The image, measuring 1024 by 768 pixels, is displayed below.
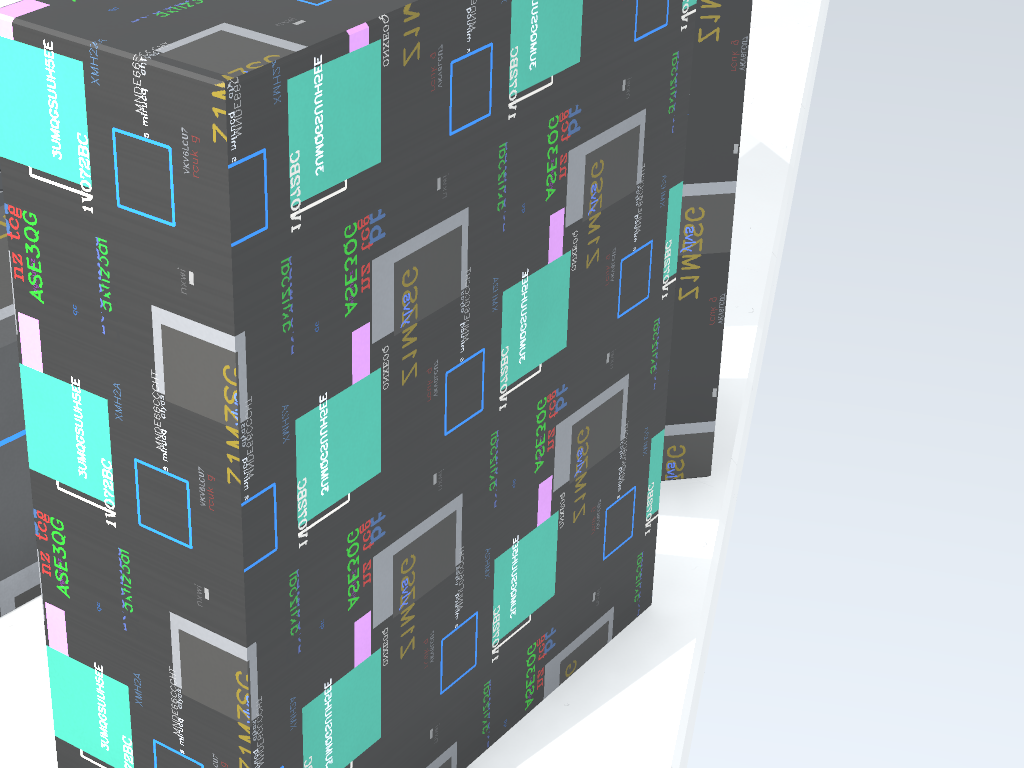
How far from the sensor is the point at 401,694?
1.672 feet

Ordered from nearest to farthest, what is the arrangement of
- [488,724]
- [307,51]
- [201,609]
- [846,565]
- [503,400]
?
[307,51], [201,609], [503,400], [488,724], [846,565]

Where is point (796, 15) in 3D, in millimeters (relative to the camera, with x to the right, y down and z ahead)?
(143, -185, 1069)

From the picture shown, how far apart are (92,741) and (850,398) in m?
2.124

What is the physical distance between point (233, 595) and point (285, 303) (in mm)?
65

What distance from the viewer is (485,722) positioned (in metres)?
0.551

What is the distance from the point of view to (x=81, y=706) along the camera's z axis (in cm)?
49.3

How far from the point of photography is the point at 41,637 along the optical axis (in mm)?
595

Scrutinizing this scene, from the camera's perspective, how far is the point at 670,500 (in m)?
0.667

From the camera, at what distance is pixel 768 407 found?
2.534 m

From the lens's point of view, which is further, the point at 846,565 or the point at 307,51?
the point at 846,565

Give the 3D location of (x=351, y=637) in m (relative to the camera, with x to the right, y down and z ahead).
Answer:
(-0.036, 0.057, 0.483)

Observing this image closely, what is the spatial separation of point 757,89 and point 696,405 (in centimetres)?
34.9

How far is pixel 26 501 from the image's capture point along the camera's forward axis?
0.594m

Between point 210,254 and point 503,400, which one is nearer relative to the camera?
point 210,254

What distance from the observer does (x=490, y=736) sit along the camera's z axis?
556 mm

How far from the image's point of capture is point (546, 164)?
19.32 inches

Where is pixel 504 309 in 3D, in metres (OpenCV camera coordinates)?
(-0.002, -0.017, 0.495)

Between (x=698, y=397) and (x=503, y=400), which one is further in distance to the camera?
(x=698, y=397)

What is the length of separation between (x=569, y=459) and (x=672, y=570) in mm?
101

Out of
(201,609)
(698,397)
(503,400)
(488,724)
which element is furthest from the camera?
(698,397)

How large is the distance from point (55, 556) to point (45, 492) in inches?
0.65

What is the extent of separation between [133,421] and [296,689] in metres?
0.073
